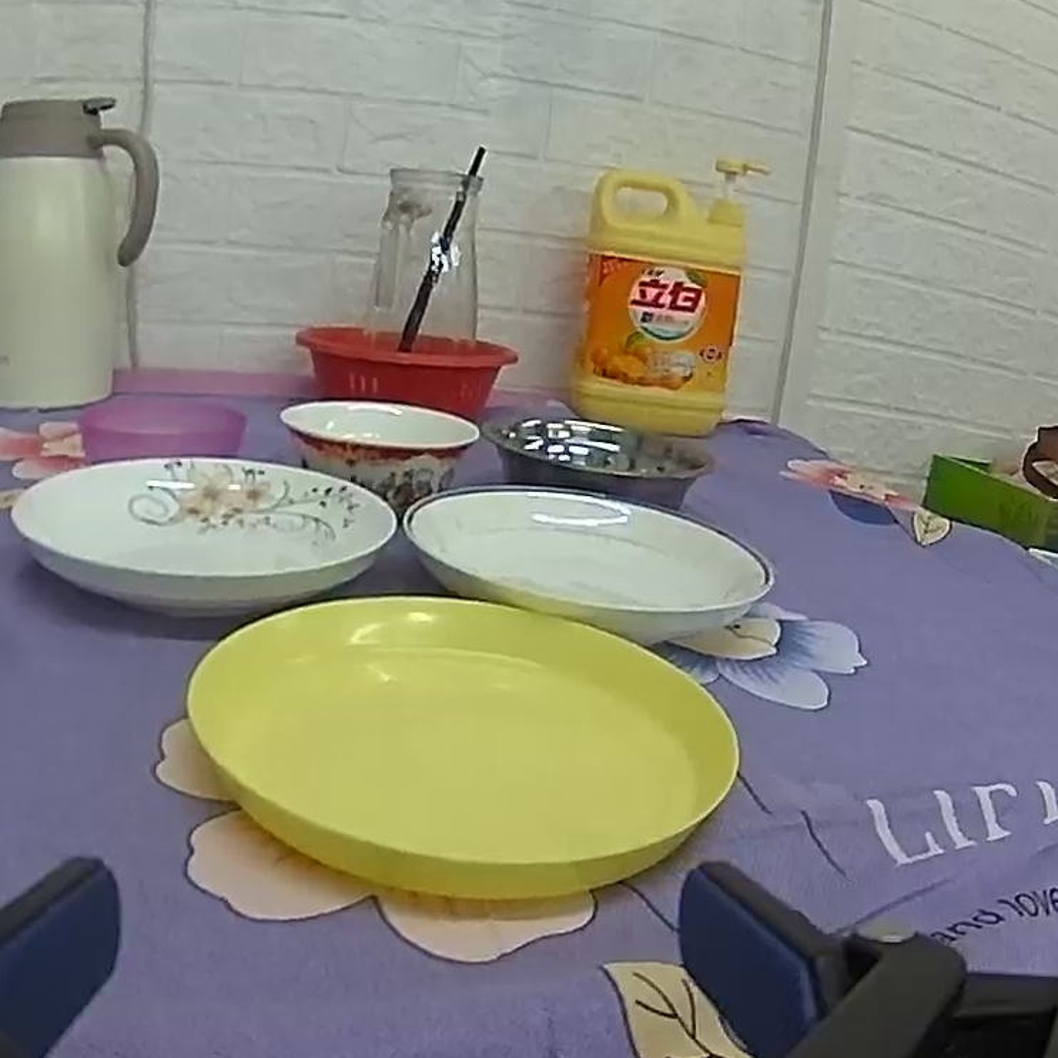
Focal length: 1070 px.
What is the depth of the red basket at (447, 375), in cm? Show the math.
Actual size ~ 14.6 cm
Edge pixels: (313, 361), (494, 381)
Apparent size = sqrt((494 - 313)**2 + (381 - 361)**2) = 182 px
Depth = focal length * actual size / apparent size = 1070 * 14.6 / 182 = 85.8 cm
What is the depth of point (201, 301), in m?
0.94
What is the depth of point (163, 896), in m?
0.27
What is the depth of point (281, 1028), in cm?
22.4
